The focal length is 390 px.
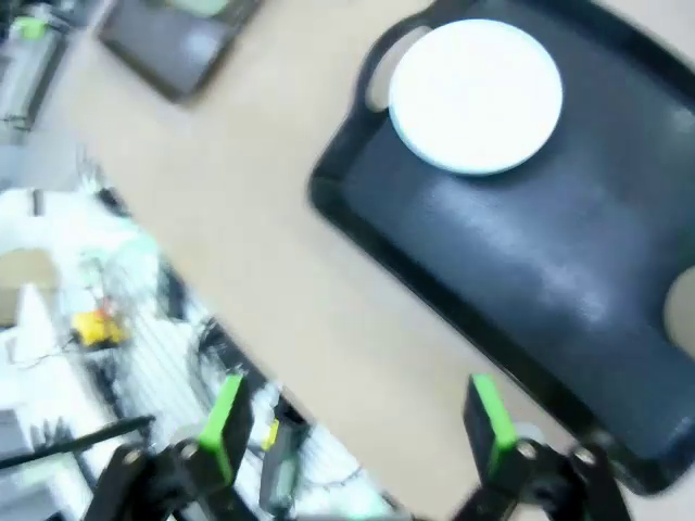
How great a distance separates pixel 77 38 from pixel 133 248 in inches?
118.23

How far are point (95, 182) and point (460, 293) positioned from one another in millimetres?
752

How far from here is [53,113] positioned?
2322 millimetres

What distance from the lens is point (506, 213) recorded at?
276mm

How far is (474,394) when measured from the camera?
0.393 ft

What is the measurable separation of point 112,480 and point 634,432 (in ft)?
1.057

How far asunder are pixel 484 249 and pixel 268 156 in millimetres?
220

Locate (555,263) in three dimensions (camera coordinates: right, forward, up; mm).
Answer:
(147, 261, 6)

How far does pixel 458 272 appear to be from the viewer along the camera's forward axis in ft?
0.956

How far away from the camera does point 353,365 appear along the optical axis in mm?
335

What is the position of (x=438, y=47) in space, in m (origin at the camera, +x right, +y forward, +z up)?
(0.058, 0.237, 0.154)

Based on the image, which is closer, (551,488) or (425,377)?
(551,488)

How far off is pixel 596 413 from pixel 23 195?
852 mm

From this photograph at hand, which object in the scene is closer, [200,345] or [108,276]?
[200,345]

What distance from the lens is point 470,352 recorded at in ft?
0.959

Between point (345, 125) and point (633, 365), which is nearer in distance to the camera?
point (633, 365)

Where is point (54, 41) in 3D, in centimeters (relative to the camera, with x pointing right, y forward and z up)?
(-279.3, 245.3, 214.6)

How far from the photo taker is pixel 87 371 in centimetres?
71.0

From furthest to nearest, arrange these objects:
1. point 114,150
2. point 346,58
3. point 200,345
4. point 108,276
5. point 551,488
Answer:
1. point 108,276
2. point 200,345
3. point 114,150
4. point 346,58
5. point 551,488

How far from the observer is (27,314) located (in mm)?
821

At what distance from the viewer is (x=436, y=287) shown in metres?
0.293

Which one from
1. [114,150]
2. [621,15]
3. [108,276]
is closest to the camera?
[621,15]
